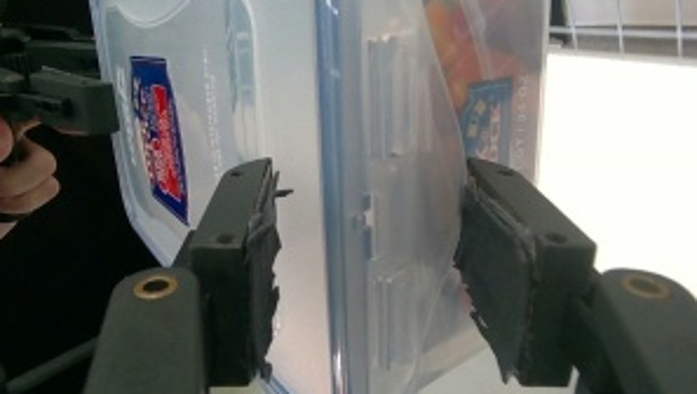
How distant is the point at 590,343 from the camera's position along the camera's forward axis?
0.247 feet

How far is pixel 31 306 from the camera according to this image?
116.4cm

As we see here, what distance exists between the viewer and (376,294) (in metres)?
0.113

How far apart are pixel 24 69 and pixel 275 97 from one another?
0.696 feet

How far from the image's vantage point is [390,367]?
0.125 meters

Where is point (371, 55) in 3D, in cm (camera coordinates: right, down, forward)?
(0.4, -2.6, 9.1)

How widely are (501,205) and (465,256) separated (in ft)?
0.082

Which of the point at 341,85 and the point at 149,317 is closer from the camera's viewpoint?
the point at 149,317

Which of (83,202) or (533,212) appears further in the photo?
(83,202)

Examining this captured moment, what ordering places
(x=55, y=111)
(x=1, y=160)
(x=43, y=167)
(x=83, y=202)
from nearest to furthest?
(x=55, y=111)
(x=1, y=160)
(x=43, y=167)
(x=83, y=202)

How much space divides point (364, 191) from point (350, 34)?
29 mm

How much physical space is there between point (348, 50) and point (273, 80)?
1.21 inches

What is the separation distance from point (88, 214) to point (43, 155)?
1018 mm

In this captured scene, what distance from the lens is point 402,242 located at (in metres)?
0.113

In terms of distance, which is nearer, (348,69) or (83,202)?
(348,69)

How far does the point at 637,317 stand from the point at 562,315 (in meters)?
0.014

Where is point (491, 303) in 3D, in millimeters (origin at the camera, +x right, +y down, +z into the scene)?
(26, 19, 95)

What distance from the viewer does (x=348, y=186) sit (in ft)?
0.314

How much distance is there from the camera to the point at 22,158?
27.2 centimetres

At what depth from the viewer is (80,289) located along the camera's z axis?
1.223 metres

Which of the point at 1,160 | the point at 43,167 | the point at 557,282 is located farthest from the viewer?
the point at 43,167

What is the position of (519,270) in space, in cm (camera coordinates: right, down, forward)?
(2.7, 1.2, 8.4)

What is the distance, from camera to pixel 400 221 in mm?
109
